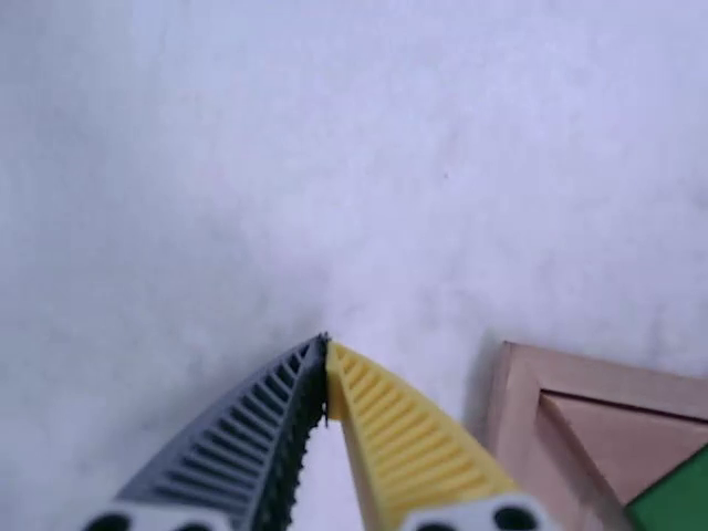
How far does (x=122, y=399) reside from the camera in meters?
0.118

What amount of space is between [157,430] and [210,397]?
14 mm

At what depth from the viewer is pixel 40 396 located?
0.118m

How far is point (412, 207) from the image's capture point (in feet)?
0.400

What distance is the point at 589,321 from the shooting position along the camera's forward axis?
12.5 cm

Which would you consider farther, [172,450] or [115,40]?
[115,40]

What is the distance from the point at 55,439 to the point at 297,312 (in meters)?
0.063

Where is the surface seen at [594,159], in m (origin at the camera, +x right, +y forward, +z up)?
(0.062, 0.124, 0.024)

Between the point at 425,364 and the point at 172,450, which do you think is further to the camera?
the point at 425,364

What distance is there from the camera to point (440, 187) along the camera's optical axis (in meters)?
0.122

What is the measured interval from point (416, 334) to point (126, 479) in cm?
7.7

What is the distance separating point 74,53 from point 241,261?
6.2 centimetres

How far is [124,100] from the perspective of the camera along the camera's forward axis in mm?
118

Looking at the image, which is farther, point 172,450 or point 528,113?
point 528,113

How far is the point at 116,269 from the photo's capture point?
0.118m

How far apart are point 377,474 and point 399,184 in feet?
0.215

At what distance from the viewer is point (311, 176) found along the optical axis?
0.395ft

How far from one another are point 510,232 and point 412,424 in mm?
54

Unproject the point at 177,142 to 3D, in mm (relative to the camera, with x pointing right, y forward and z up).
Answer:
(-39, 118, 28)

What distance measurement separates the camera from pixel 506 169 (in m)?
0.123

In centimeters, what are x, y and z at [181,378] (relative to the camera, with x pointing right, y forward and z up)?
(-3.8, 11.9, -2.8)
